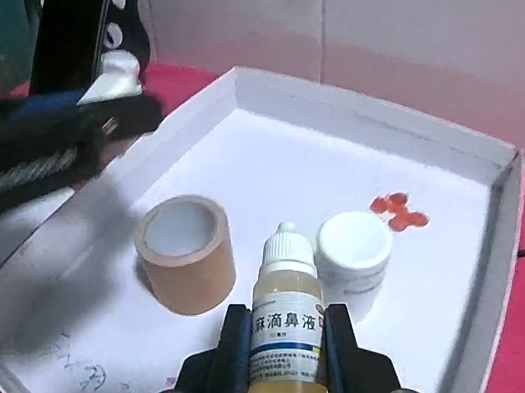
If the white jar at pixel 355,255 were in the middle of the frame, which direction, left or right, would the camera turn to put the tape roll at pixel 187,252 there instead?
left

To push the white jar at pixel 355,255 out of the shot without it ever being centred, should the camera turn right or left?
left

